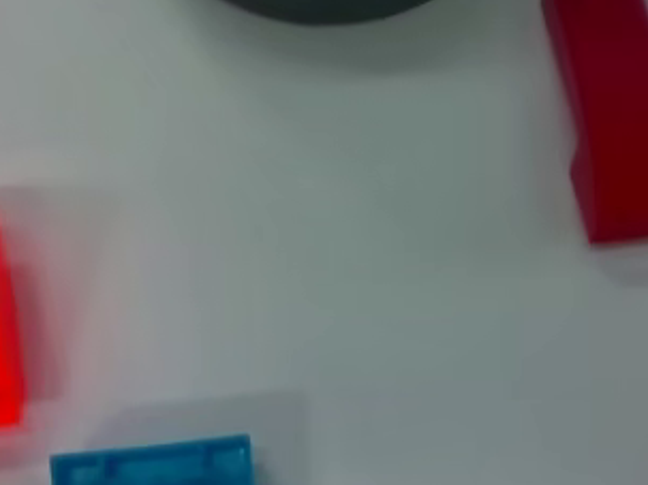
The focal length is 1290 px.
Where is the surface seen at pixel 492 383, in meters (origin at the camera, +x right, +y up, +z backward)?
(0.029, -0.024, -0.223)

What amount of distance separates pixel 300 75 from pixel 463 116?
0.030 metres

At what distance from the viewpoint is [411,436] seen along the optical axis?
22.0cm

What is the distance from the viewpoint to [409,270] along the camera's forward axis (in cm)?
22.6

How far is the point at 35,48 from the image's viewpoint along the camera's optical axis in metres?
0.231

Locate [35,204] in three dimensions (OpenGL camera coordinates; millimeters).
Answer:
(-50, 7, -225)

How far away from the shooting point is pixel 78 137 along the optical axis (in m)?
0.228

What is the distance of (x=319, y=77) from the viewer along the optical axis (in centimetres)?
23.2

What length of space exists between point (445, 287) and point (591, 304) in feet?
0.084

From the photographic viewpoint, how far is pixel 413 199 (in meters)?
0.228

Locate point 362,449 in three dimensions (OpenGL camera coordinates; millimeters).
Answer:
(7, -35, -220)

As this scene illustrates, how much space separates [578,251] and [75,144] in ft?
0.297

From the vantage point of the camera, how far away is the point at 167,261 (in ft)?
0.737

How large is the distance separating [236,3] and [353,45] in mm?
26

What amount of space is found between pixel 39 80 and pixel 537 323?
3.85 inches

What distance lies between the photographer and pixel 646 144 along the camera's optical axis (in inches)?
8.63

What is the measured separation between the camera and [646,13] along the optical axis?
22.6 centimetres

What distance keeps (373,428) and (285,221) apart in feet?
0.128
